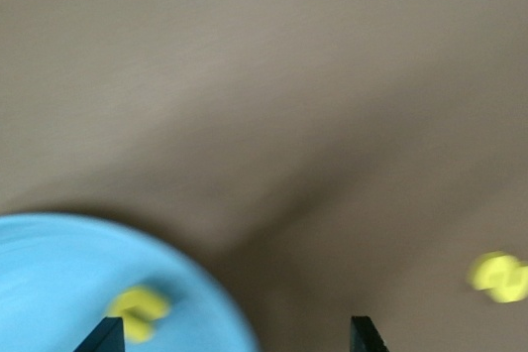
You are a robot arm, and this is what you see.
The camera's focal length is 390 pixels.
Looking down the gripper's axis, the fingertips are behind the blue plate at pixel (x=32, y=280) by 1.9cm.
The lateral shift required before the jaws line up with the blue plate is 10.0cm left.
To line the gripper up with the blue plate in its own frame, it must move 1.3cm up.
